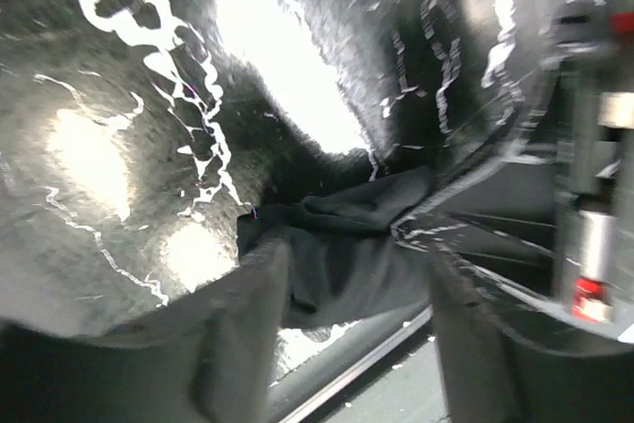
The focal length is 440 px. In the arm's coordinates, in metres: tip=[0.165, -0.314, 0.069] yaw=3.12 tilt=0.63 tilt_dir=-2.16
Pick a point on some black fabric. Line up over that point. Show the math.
Black fabric: pixel (351, 273)
Spot straight below the gripper: (316, 198)
Gap right in the image ≈ 0.008 m
Gap up in the image ≈ -0.027 m
Image right, in the arm's axes = (cos(yaw), sin(yaw)) = (cos(3.12), sin(3.12)) = (-1.000, 0.022)
Image up, in the arm's axes = (-sin(yaw), cos(yaw)) = (-0.022, -1.000)
Move = gap right × image right + gap up × image up = 0.008 × (-1.000, 0.022) + (-0.027) × (-0.022, -1.000) = (-0.007, 0.027) m
Goal = tip + move = (0.165, -0.314) + (-0.007, 0.027) = (0.158, -0.287) m
Distance to move = √((-0.007)² + 0.027²) = 0.028 m
Already lined up (within 0.02 m)? 0.028 ≥ 0.02, so no
